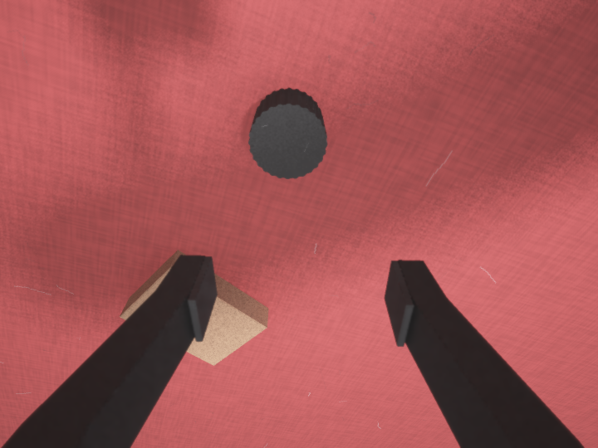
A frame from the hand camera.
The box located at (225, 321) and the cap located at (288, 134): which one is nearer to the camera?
cap
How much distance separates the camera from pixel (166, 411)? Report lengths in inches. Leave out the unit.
15.0
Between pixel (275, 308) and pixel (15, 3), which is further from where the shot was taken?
pixel (275, 308)
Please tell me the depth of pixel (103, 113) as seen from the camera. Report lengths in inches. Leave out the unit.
7.9
